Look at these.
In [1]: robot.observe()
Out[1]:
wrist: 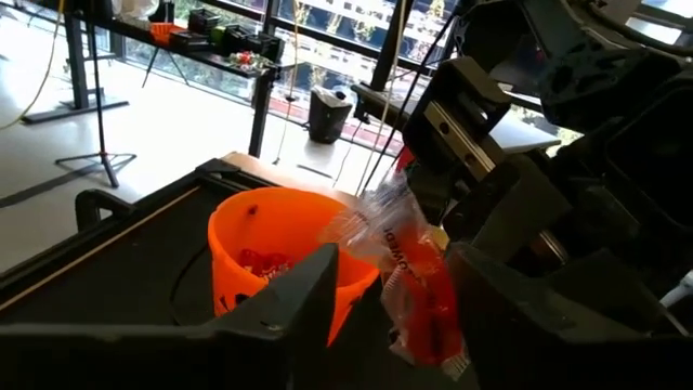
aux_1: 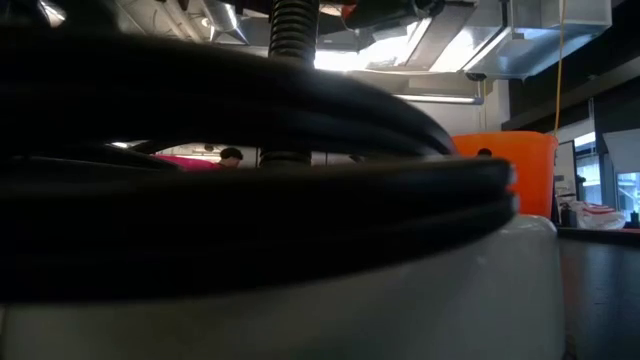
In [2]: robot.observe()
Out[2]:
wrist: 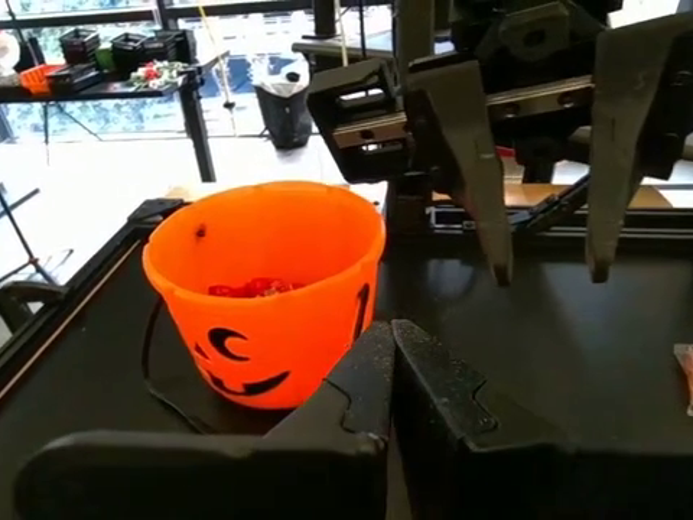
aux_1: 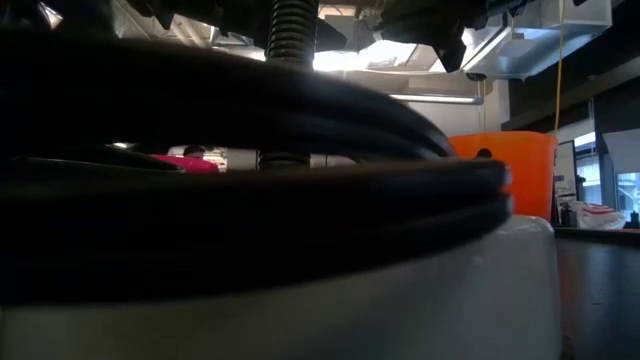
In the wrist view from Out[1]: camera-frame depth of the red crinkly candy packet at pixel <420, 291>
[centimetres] 10 centimetres.
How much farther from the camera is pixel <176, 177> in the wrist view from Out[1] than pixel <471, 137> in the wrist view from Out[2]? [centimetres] 197 centimetres.
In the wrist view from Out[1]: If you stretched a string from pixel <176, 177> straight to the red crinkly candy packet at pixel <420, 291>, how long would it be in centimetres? 231 centimetres.
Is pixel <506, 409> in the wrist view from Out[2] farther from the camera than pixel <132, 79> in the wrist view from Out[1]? No.
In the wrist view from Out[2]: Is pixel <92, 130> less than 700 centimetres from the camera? Yes.
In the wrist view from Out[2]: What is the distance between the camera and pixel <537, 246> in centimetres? 55 centimetres.
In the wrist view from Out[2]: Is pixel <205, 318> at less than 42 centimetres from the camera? Yes.
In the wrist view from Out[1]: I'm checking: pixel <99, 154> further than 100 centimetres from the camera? Yes.
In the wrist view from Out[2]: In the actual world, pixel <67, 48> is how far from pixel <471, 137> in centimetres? 219 centimetres.
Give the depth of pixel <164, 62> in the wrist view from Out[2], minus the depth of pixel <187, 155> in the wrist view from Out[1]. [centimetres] -54 centimetres.
